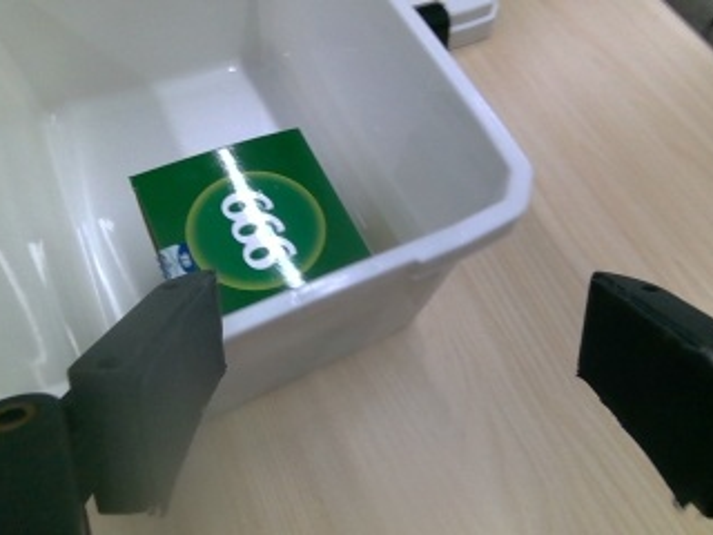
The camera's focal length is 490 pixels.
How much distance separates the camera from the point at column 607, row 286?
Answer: roughly 0.090 metres
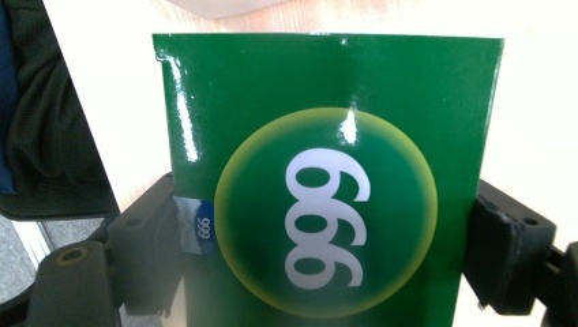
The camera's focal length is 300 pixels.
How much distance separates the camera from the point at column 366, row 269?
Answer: roughly 0.077 metres
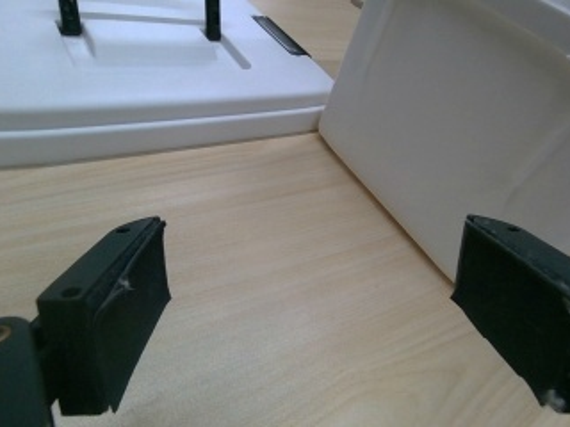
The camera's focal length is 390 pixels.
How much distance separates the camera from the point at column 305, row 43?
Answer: roughly 0.406 metres
